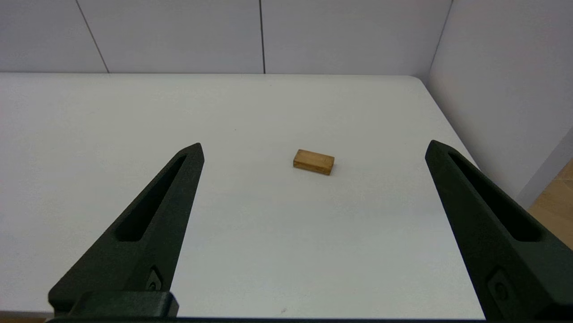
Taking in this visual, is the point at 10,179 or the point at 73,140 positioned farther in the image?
the point at 73,140

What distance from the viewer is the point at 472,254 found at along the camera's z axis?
0.299 ft

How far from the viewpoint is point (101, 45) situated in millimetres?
670

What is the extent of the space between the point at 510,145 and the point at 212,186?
0.441 metres

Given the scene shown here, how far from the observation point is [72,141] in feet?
1.645

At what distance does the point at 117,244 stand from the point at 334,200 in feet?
1.094

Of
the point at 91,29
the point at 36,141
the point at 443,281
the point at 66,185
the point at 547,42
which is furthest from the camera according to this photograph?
the point at 91,29

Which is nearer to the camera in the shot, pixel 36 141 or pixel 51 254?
pixel 51 254

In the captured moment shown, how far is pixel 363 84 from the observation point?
65.1cm

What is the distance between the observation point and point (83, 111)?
1.895ft

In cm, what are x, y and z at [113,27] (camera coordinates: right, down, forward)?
(-38.9, -30.3, 64.0)

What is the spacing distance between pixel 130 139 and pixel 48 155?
0.128 metres

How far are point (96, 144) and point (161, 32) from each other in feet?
0.992

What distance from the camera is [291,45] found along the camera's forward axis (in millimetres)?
651

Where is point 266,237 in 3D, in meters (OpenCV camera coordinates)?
(-0.025, 0.088, 0.346)

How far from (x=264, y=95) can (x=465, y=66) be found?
0.392 meters

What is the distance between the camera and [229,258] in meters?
0.325

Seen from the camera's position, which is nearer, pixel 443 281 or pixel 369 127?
pixel 443 281

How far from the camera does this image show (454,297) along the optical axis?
289 mm

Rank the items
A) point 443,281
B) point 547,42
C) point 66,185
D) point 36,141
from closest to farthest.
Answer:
point 443,281
point 547,42
point 66,185
point 36,141

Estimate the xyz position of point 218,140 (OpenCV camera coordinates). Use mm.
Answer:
(-118, -40, 496)

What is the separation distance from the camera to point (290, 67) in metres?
0.685

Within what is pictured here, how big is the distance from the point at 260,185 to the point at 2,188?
37.5 centimetres
